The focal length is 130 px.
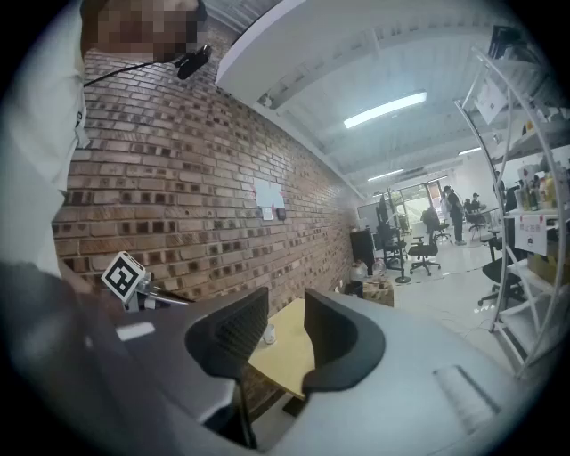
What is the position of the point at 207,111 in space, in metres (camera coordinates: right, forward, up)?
(-0.530, 0.671, 0.739)

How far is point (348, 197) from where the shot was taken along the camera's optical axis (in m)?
3.450

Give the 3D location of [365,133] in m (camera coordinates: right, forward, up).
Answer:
(1.572, 2.150, 1.763)

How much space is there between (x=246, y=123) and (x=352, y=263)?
2.737 m

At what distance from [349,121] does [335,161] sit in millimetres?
1870

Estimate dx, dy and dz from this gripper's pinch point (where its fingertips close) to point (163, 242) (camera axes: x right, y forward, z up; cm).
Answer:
(-49.4, 32.6, -3.1)

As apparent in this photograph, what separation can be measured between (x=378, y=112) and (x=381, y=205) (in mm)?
1700

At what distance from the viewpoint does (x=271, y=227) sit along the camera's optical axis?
943mm

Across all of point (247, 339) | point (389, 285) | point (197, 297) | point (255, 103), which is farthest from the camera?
point (389, 285)

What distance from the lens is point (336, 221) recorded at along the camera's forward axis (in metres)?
2.109

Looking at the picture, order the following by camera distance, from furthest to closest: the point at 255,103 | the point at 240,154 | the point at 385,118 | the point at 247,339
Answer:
the point at 385,118 > the point at 255,103 > the point at 240,154 > the point at 247,339

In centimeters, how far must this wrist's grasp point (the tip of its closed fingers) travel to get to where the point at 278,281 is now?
85.8

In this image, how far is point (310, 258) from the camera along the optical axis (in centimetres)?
126.4

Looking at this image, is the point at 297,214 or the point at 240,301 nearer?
the point at 240,301

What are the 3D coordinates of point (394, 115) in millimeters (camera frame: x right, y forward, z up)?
(1852, 1557, 1835)

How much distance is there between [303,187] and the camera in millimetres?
1453

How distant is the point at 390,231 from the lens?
8.104ft

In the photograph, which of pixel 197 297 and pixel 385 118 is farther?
pixel 385 118

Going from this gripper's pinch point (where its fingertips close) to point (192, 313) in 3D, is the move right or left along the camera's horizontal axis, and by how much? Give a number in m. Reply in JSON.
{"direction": "left", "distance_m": 0.044}

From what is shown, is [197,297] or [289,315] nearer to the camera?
[197,297]

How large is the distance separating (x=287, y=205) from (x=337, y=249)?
1.214 m

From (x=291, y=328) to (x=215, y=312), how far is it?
75.9cm

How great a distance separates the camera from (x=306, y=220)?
1.359 m

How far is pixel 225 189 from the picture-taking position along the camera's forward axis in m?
0.721

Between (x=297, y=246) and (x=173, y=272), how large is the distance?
0.896 m

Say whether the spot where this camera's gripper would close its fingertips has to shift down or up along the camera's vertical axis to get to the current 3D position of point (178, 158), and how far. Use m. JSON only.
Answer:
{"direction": "up", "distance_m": 0.370}

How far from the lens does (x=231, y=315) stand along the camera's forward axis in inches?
2.54
